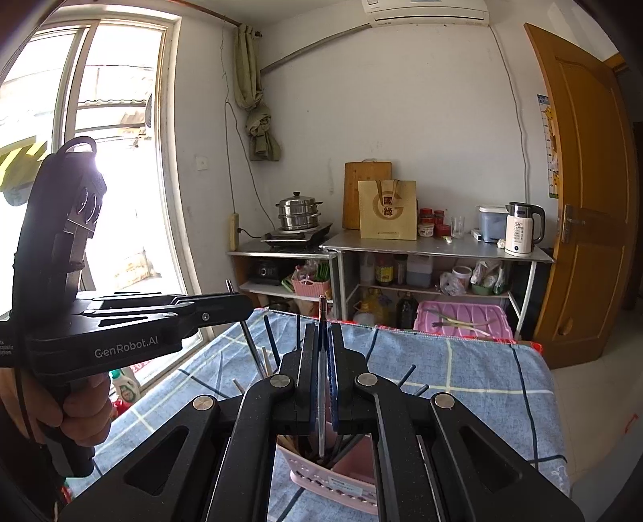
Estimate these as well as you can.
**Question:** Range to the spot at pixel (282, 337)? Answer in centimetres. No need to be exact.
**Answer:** About 57 centimetres.

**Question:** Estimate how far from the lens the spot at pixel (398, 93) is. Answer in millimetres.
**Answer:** It's about 1195 millimetres away.

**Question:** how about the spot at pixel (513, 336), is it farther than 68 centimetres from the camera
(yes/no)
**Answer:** Yes.

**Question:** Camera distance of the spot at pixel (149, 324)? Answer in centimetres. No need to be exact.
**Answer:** Its depth is about 9 centimetres.

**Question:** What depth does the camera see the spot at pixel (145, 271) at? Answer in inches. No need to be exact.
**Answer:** The spot at pixel (145, 271) sits about 131 inches away.

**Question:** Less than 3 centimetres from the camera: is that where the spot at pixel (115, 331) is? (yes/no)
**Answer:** No.

